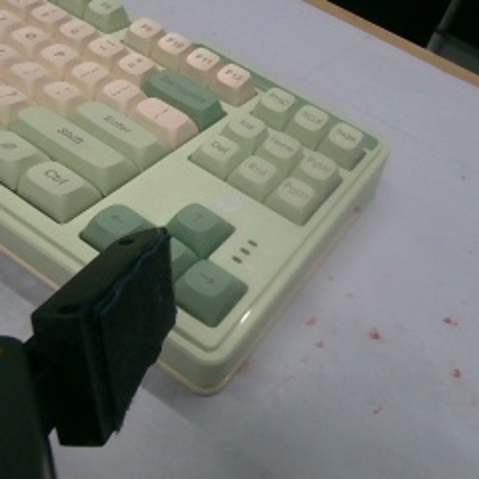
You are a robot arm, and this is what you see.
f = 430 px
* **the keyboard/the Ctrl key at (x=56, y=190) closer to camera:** the Ctrl key
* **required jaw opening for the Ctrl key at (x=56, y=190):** 2.3 cm
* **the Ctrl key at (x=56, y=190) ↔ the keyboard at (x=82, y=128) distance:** 4.2 cm
